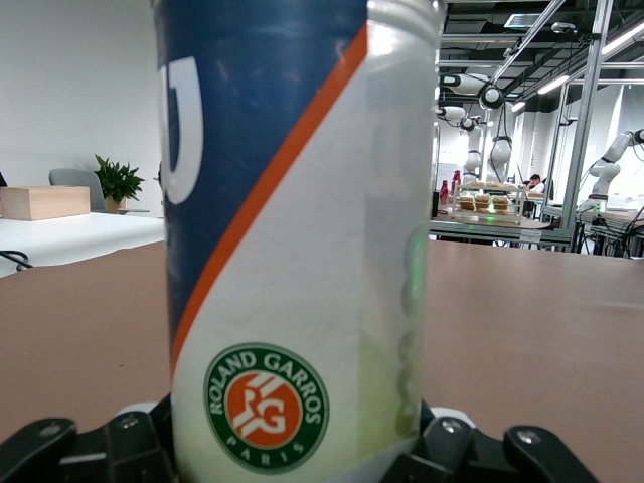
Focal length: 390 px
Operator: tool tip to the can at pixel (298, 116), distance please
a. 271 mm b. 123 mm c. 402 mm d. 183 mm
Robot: b
